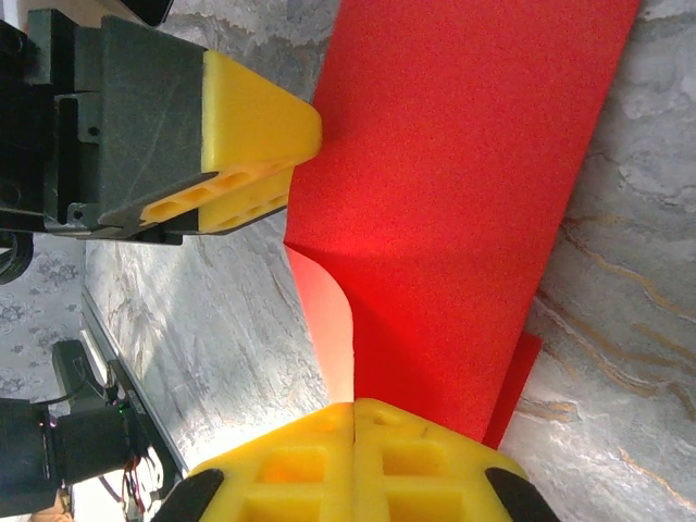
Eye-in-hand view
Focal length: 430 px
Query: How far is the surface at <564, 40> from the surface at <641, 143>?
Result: 1.3 in
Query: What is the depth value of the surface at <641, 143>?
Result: 3.9 in
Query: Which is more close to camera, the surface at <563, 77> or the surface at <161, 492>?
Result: the surface at <563, 77>
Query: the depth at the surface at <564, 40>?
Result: 4.2 in
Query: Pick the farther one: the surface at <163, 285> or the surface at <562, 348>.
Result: the surface at <163, 285>
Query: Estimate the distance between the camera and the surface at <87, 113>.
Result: 5.0 in
